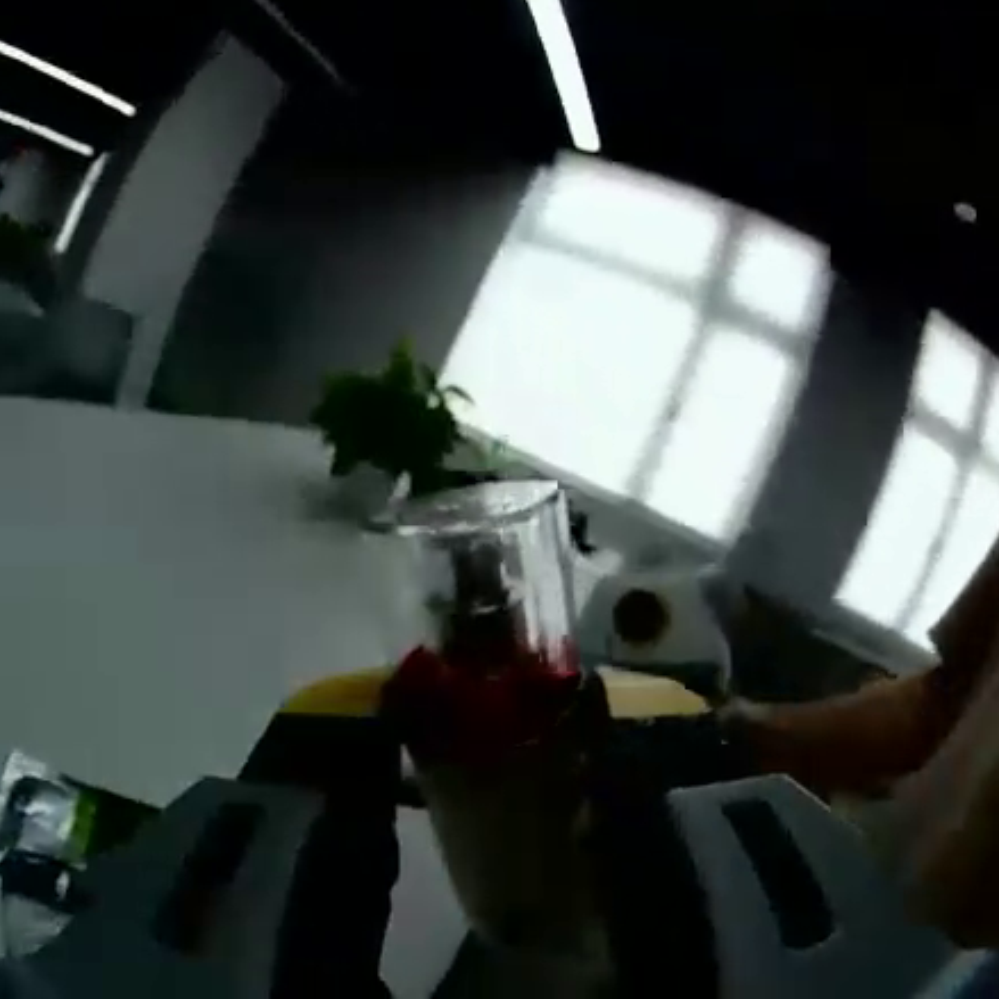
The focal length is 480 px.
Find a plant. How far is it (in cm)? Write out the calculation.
Pixel: (387, 419)
Edges: (324, 398), (457, 428)
Size in pixels = sqrt((457 - 324)**2 + (428 - 398)**2) = 136 px
Physical size ~ 30.9 cm
Depth = focal length * physical size / size in pixels = 480 * 30.9 / 136 = 109.1 cm
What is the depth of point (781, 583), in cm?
195.8
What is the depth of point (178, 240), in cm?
212.6
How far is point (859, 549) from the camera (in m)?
1.805
